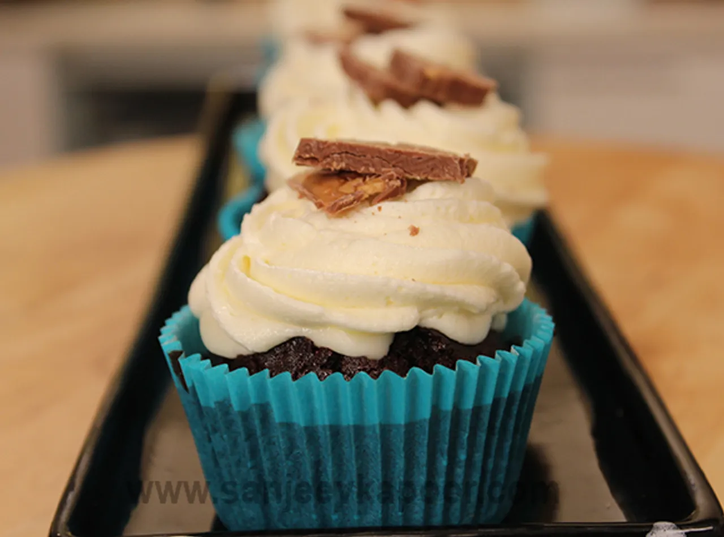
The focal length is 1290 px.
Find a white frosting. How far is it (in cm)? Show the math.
Position in the image: (362, 271)
Opposite edges: (189, 295), (525, 252)
Size in pixels = sqrt((525 - 189)**2 + (295 - 252)**2) = 339 px
Actual size ~ 6.0 cm
Depth = focal length * actual size / size in pixels = 1290 * 6.0 / 339 = 22.8 cm
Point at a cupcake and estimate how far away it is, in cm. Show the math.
Position in the image: (362, 348)
Opposite edges: (296, 527), (438, 151)
Size in pixels = sqrt((438 - 296)**2 + (527 - 151)**2) = 402 px
Actual size ~ 7.2 cm
Depth = focal length * actual size / size in pixels = 1290 * 7.2 / 402 = 23.1 cm
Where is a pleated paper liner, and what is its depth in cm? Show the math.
Position in the image: (362, 436)
Opposite edges: (194, 439), (528, 430)
Size in pixels = sqrt((528 - 194)**2 + (439 - 430)**2) = 334 px
Actual size ~ 5.9 cm
Depth = focal length * actual size / size in pixels = 1290 * 5.9 / 334 = 22.8 cm
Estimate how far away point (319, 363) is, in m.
0.225
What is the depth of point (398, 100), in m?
0.313
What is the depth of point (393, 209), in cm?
23.3
